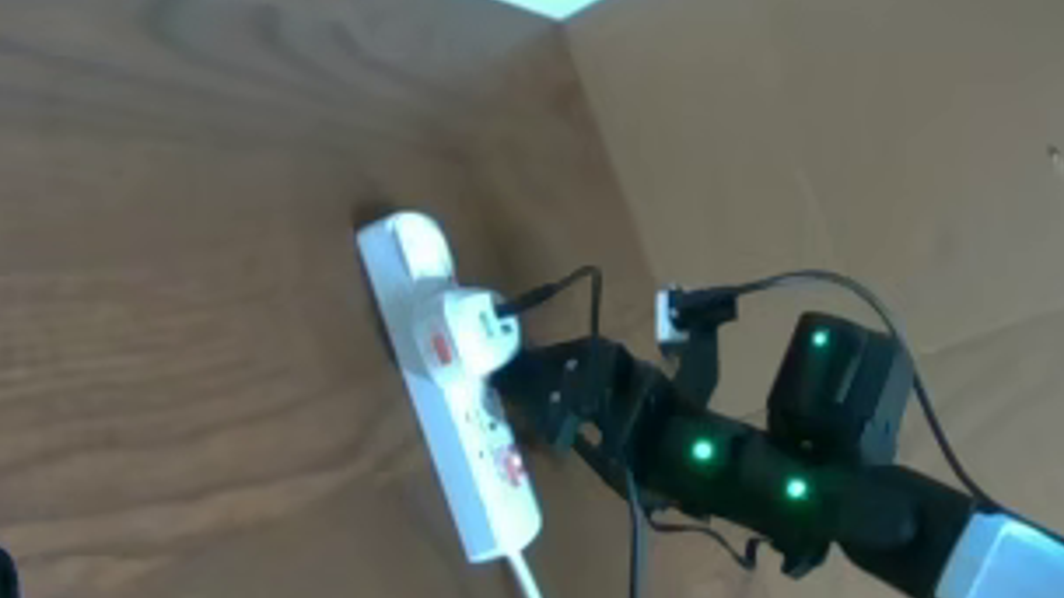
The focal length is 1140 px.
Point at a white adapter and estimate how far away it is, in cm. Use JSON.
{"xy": [456, 340], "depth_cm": 63.1}
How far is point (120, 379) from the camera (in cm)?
47.7
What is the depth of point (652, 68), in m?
1.045
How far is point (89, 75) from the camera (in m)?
0.525
